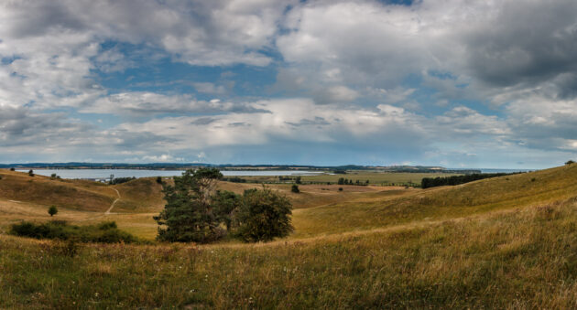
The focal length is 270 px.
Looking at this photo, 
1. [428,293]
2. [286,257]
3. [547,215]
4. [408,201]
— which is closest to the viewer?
[428,293]

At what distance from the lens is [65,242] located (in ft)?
30.6

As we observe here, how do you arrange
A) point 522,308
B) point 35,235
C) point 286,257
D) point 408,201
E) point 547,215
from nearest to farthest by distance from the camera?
point 522,308 → point 286,257 → point 547,215 → point 35,235 → point 408,201

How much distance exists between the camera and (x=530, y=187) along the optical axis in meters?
47.3

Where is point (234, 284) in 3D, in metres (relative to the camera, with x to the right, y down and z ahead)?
(-1.12, 2.73, 5.66)

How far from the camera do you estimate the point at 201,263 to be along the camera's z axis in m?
7.63

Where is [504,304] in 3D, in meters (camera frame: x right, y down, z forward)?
(3.84, 2.67, 4.81)

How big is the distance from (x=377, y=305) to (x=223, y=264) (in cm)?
437

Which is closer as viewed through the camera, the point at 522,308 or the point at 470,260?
the point at 522,308

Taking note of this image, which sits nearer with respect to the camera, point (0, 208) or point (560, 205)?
point (560, 205)

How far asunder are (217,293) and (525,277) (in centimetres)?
645

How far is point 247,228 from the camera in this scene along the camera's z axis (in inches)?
1201

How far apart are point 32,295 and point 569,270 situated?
36.8 ft

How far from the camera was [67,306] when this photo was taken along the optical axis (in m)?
4.76

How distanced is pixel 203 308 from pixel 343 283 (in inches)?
111

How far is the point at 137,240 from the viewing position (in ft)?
98.2

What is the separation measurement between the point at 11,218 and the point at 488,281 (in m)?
70.5

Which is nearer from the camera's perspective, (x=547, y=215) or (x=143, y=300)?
(x=143, y=300)

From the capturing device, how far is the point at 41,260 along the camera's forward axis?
290 inches

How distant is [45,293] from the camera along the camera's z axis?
5.38 m

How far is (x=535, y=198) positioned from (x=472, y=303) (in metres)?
42.9

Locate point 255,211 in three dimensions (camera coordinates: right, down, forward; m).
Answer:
(-3.71, 6.49, 30.86)

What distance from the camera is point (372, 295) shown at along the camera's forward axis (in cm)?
508
